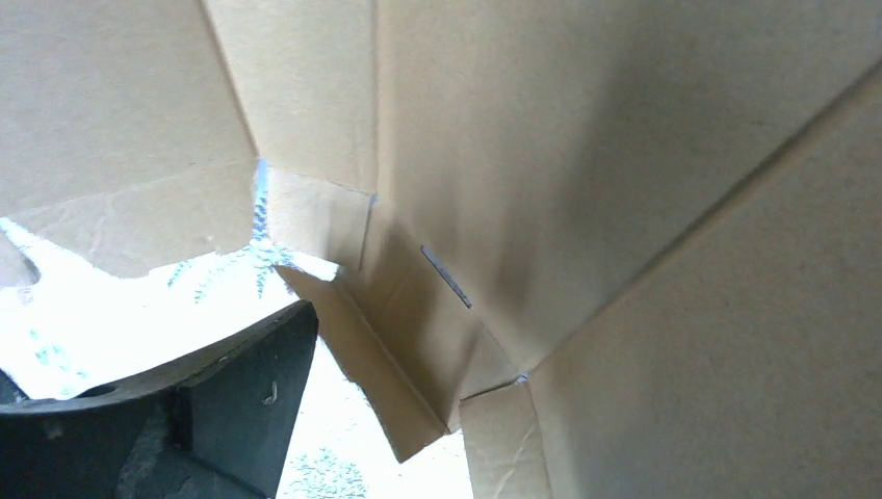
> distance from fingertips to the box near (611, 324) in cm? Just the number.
6.1
